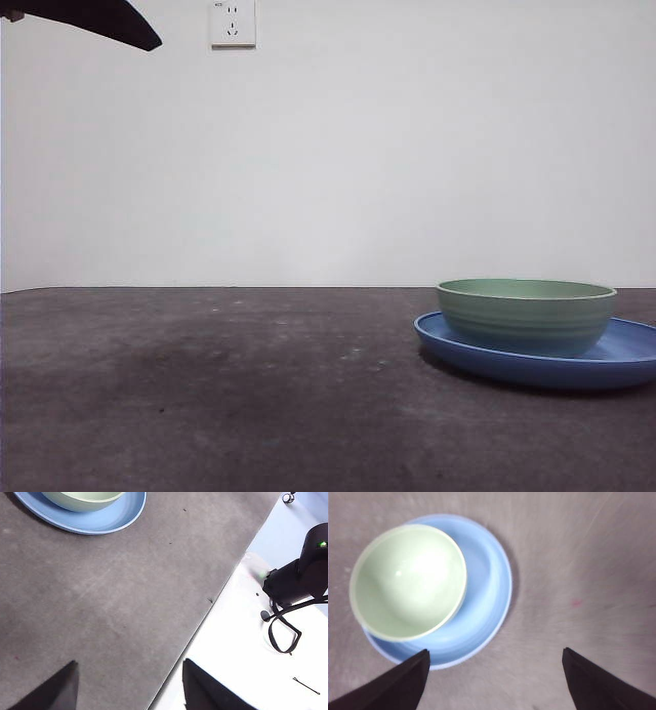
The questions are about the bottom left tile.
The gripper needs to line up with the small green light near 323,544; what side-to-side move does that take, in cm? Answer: 25 cm to the right.
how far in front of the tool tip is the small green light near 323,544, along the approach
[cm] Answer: Approx. 29 cm.
